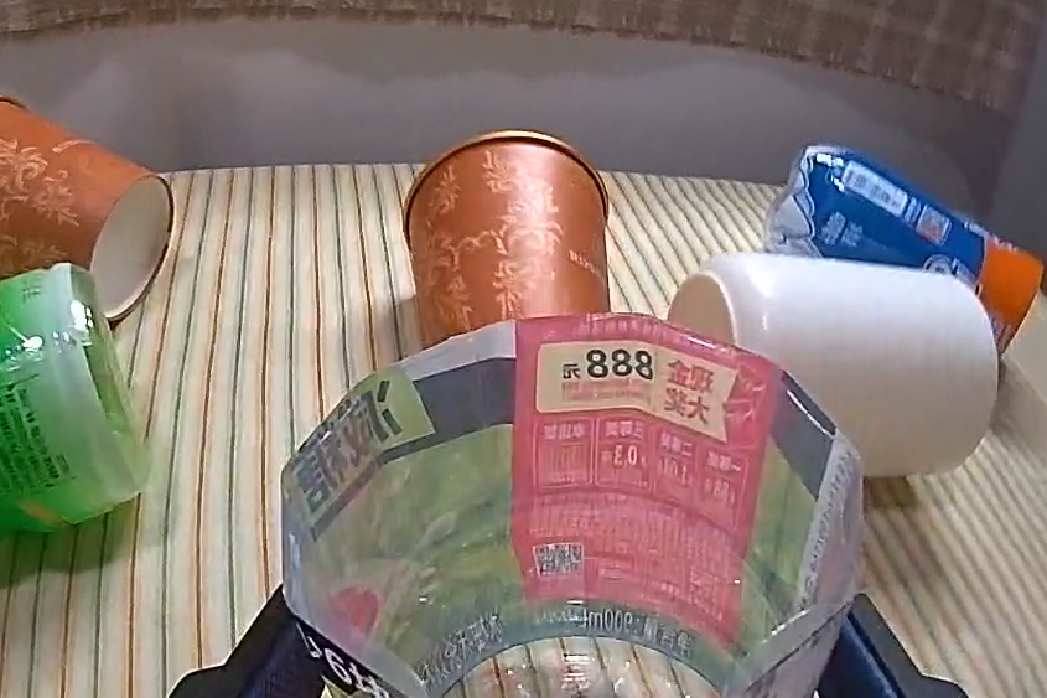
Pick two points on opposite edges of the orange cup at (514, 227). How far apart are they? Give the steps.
Real size: about 6.5 cm
Edge pixels: (409, 248), (606, 210)
Size in pixels = sqrt((606 - 409)^2 + (248 - 210)^2) = 201 px
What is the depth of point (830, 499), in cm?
9.1
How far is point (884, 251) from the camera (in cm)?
30.5
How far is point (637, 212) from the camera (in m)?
0.36
